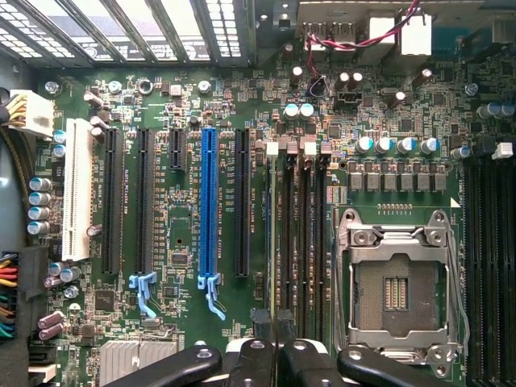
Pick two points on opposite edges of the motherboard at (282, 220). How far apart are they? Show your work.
Physical size ≈ 27.3 cm
Edge pixels: (31, 222), (465, 220)
Size in pixels = √((465 - 31)² + (222 - 220)²) = 434 px
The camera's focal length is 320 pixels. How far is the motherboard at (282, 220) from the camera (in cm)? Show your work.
Depth = focal length · physical size / size in pixels = 320 · 27.3 / 434 = 20.1 cm
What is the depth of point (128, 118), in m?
0.205
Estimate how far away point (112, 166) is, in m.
0.197
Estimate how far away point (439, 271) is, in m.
0.196
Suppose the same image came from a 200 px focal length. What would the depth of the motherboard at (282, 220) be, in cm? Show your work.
Depth = focal length · physical size / size in pixels = 200 · 27.3 / 434 = 12.6 cm
